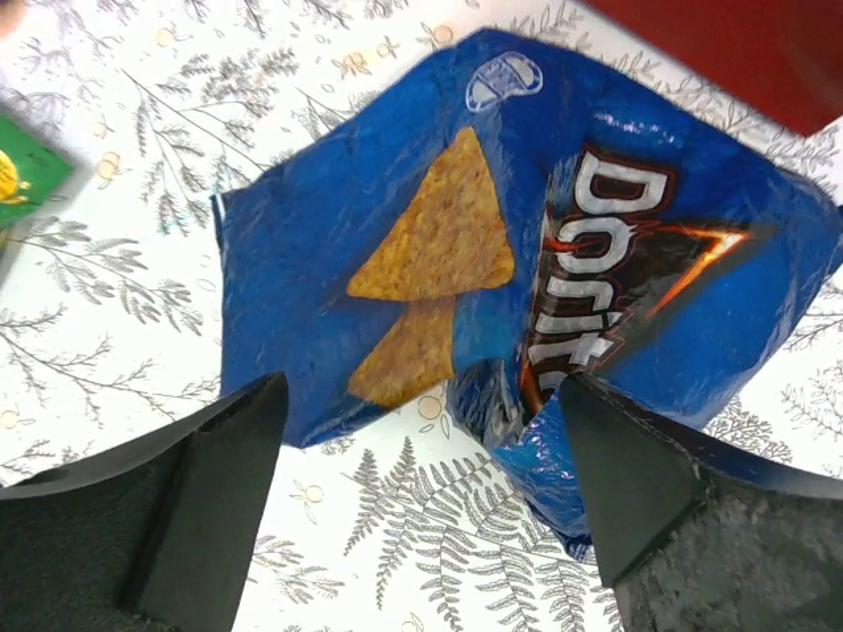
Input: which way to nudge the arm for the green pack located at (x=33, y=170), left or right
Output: Left
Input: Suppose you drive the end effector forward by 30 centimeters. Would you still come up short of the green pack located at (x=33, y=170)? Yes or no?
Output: No
